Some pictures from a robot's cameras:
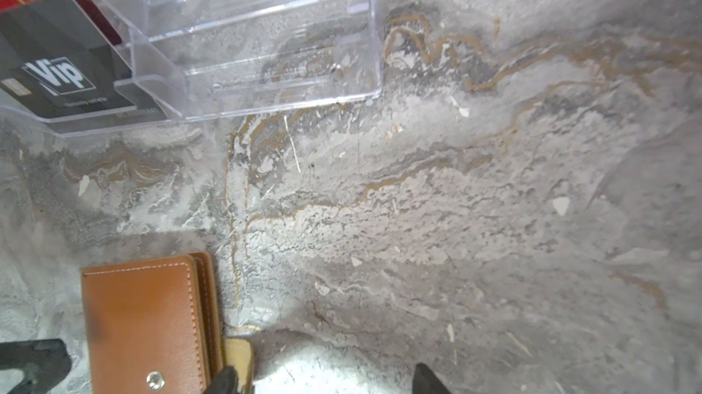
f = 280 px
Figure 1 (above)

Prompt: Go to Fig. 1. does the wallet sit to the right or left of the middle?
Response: Left

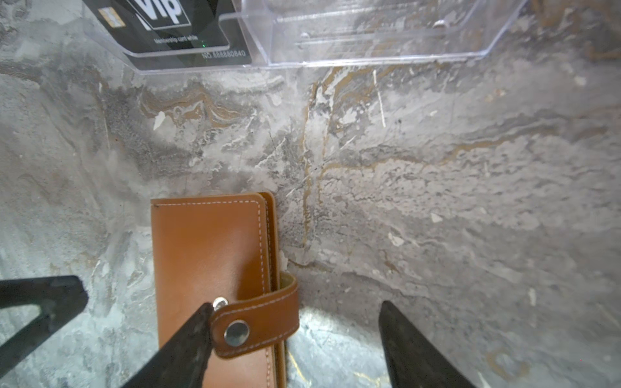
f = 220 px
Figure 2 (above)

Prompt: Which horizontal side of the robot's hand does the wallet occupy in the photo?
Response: Left

